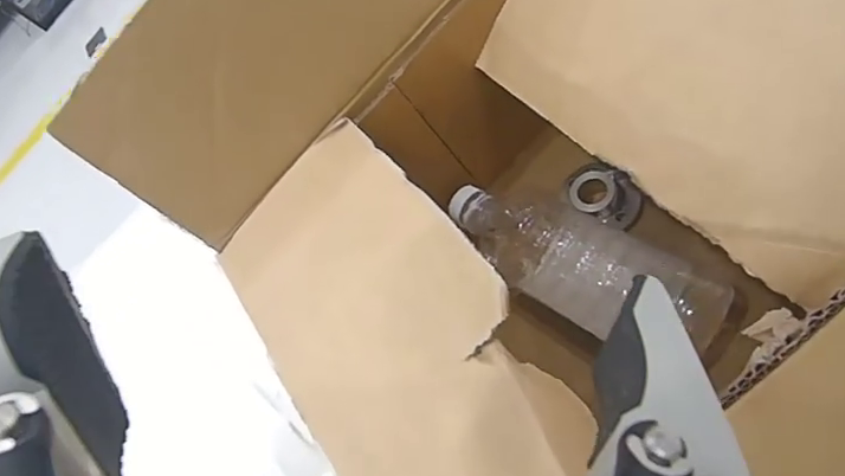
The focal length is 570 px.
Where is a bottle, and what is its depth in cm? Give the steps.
Position in the image: (572, 261)
Edge pixels: (449, 203), (716, 337)
Apparent span = sqrt((716 - 449)**2 + (337 - 203)**2) = 299 px
True span ~ 19.0 cm
Distance from the camera = focal length * true span / apparent span = 570 * 19.0 / 299 = 36.2 cm
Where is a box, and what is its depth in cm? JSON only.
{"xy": [414, 10], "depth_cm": 33.3}
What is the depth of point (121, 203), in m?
1.831
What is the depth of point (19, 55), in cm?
277.3
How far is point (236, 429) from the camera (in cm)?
50.2
